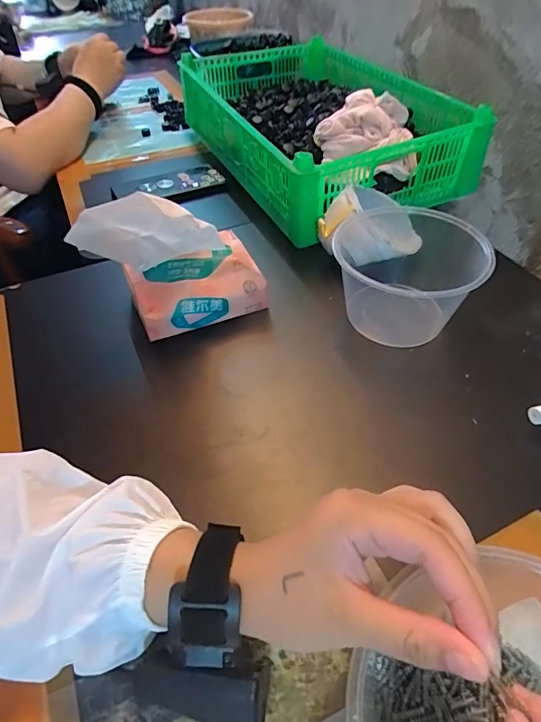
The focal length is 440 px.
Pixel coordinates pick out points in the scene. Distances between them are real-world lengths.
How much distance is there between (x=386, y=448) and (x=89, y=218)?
0.335m

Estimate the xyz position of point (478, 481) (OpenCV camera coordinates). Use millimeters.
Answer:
(164, 95, 348)

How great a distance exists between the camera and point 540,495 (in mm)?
338

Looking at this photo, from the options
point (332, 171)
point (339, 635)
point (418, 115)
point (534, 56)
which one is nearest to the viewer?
point (339, 635)

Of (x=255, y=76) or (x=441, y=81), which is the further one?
(x=255, y=76)

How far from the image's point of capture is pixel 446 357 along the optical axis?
0.435m

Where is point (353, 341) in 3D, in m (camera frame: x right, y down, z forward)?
(0.088, -0.020, 0.465)

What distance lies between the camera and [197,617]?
8.58 inches

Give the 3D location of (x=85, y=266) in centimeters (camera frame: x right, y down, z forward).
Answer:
(-22.6, -11.5, 53.8)

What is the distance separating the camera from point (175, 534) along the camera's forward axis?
254 millimetres

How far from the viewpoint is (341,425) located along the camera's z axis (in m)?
0.385

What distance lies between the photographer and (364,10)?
812 millimetres

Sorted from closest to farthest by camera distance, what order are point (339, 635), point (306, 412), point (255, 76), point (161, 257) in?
point (339, 635)
point (306, 412)
point (161, 257)
point (255, 76)

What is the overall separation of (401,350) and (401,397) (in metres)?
0.063

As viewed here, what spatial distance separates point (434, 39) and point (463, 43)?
0.065 meters

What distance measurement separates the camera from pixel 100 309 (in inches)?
19.48

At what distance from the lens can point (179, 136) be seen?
31.45 inches

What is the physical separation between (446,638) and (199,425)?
0.256 m

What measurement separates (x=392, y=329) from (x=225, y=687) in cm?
35.2

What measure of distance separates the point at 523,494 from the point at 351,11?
90.7 centimetres

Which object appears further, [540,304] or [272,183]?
[272,183]

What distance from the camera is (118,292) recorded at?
0.507 m
